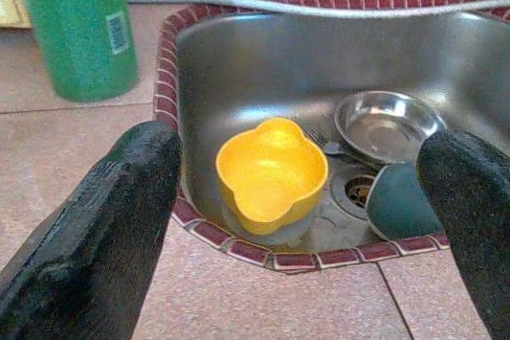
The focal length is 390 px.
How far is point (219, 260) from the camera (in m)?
0.17
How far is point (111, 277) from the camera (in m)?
0.06
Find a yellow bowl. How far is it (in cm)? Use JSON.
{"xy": [269, 171], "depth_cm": 36.5}
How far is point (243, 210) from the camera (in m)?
0.32
